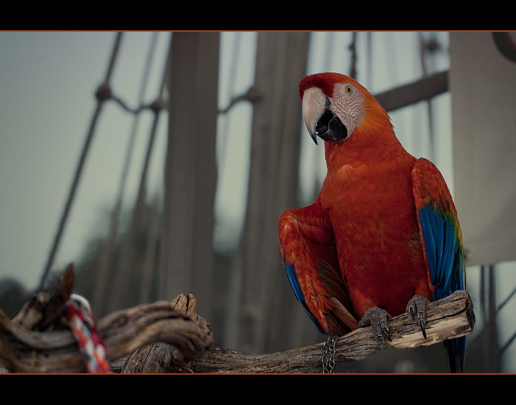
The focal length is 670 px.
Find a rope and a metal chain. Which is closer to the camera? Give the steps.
Rope: at (86, 335), depth ≈ 82.3 cm
Metal chain: at (329, 355), depth ≈ 98.2 cm
Comparison: 82.3 < 98.2
Closer: rope
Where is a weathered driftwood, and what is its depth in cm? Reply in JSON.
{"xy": [353, 342], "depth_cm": 97.5}
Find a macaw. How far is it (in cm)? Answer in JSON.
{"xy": [368, 222], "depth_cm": 99.5}
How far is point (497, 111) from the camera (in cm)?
130.5
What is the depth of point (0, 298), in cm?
135.8
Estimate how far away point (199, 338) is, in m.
0.918
